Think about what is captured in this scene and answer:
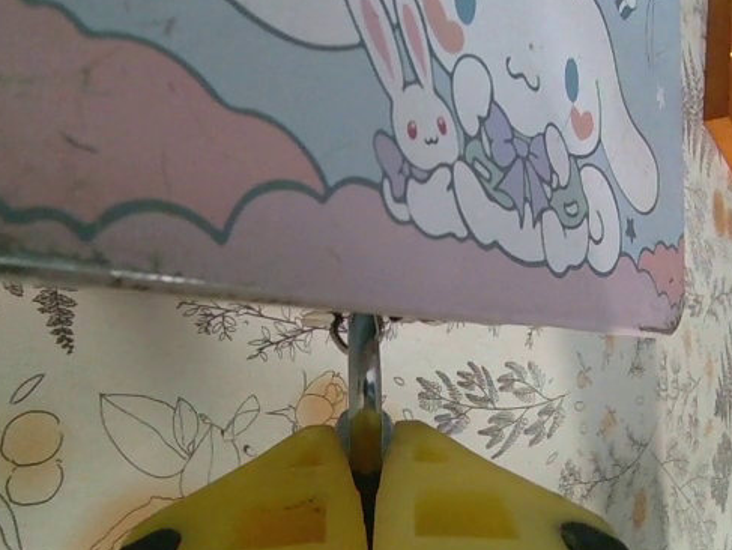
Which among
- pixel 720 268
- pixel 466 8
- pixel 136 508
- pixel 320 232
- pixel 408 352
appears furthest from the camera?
pixel 720 268

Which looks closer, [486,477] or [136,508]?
[486,477]

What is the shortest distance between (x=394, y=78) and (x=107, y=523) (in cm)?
10.4

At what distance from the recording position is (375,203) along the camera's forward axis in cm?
6.7

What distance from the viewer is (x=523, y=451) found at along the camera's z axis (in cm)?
23.8

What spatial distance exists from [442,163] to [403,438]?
4.0 cm

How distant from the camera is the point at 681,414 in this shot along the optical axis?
1.282 ft

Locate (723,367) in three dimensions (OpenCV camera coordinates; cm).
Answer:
(28.8, 7.4, 47.4)

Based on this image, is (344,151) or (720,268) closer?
(344,151)

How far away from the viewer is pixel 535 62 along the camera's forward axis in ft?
0.312

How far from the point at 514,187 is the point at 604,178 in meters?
0.035

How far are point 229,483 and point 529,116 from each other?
0.231 feet

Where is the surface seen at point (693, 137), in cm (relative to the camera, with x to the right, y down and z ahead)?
(24.7, -10.4, 43.6)

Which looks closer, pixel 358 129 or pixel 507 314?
pixel 358 129

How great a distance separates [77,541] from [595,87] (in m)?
0.134

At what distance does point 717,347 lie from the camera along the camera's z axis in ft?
1.512

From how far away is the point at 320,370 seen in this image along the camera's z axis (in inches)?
6.32

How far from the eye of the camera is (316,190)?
61 millimetres

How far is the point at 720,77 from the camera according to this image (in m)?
0.463

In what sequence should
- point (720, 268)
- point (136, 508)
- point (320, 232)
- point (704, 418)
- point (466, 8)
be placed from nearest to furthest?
point (320, 232) < point (466, 8) < point (136, 508) < point (704, 418) < point (720, 268)

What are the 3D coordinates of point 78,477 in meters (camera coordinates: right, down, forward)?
(-0.056, 0.039, 0.115)

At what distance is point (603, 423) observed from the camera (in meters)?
0.297

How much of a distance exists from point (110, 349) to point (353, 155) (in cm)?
8.0
